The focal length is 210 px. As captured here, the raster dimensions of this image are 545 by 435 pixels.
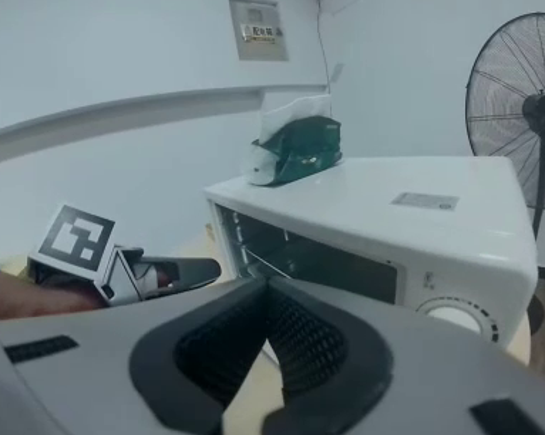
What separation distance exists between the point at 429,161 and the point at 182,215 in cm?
145.8

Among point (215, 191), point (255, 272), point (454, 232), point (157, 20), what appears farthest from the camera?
point (157, 20)

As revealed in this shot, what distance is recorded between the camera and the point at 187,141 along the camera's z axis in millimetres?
1337

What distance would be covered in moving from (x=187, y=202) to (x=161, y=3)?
1.375 meters

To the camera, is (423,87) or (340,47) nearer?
(423,87)

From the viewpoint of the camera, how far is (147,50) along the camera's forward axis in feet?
3.053

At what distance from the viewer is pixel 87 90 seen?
83.0 cm

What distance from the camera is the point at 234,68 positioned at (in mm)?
1226

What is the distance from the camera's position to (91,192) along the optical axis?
1104 millimetres

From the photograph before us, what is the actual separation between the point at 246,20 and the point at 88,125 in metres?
1.350

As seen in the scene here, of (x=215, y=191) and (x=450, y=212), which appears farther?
(x=215, y=191)

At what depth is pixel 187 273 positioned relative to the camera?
8.86 inches

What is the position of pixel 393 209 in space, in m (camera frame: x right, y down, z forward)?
(0.093, -0.004, 0.154)

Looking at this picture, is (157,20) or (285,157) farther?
(157,20)

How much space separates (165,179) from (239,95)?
82.9cm

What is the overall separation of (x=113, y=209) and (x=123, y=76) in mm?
825

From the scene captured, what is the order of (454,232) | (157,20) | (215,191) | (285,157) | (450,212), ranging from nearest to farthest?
(454,232) < (450,212) < (285,157) < (215,191) < (157,20)

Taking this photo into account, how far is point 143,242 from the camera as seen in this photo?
52.69 inches

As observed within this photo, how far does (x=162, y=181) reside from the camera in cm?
132.0

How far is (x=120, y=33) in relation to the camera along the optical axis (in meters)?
0.814

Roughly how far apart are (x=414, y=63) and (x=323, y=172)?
148.6 centimetres

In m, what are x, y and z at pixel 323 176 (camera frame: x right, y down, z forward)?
(0.072, -0.056, 0.291)

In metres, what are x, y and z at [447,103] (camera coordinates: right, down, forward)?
(1.121, -0.675, 1.005)
